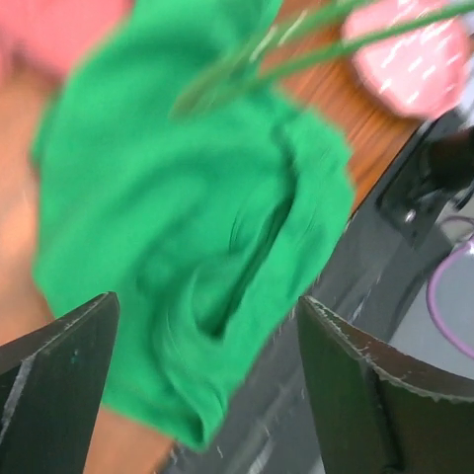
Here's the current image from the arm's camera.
**Question:** tcp to the cloth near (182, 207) along the approach axis, how far
No need to be exact.
**Answer:** 12 cm

**Question:** State whether the cloth appears left or right of the gripper.
**Answer:** left

